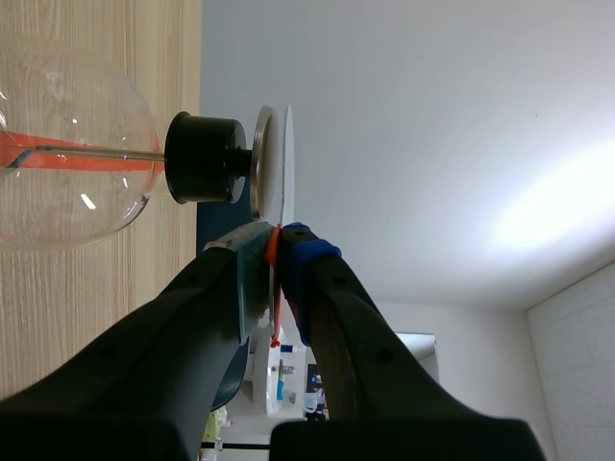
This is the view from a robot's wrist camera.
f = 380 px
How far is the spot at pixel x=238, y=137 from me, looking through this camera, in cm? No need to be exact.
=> 16 cm
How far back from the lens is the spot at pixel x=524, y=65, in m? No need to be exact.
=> 1.08 m
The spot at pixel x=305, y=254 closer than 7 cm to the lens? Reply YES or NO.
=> NO
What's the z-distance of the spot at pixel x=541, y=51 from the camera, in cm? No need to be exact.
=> 104 cm
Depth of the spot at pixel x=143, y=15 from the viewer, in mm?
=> 348 mm
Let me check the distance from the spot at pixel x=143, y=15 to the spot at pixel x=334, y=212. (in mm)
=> 1508 mm
